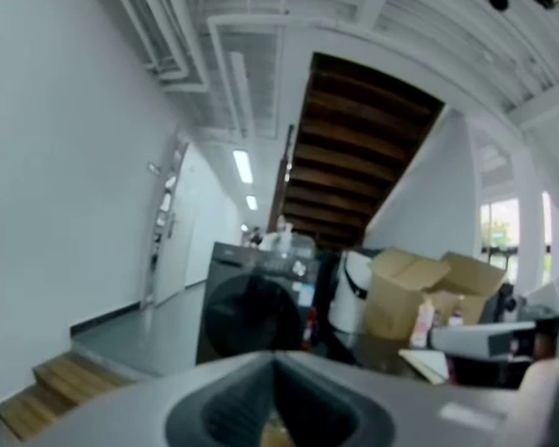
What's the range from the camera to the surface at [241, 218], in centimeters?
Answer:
468.5 cm
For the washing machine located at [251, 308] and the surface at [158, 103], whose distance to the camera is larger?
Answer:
the surface at [158, 103]
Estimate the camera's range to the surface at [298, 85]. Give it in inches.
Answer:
63.9 in
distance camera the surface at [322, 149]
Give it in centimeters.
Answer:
203.7 cm
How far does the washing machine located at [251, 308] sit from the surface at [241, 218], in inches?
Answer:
153.3 in
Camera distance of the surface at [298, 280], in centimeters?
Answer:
94.4 cm
